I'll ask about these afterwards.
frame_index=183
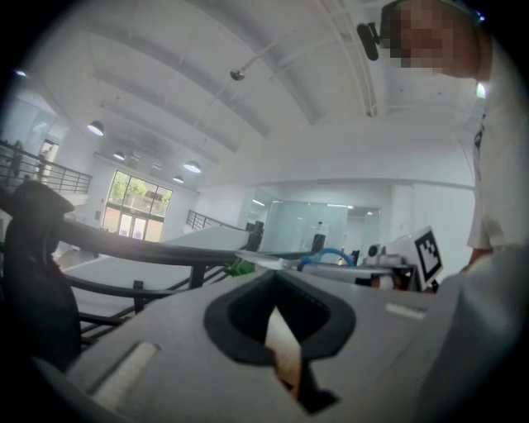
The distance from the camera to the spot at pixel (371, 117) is 5.0 feet.
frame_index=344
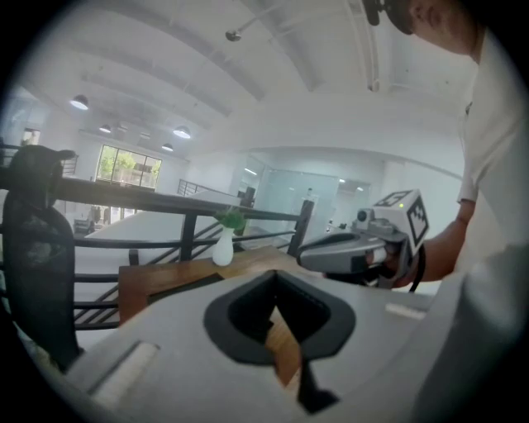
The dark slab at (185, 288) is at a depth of 1.0 feet.
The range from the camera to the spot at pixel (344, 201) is 12.0 feet.
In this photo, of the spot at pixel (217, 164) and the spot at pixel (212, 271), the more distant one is the spot at pixel (217, 164).
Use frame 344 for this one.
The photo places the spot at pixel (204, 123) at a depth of 13.2 feet.
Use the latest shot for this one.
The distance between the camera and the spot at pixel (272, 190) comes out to 15.1 feet.
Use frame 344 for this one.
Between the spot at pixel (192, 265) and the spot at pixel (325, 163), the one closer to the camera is the spot at pixel (192, 265).
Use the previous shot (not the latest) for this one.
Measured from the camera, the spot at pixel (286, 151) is 8.8 feet away.
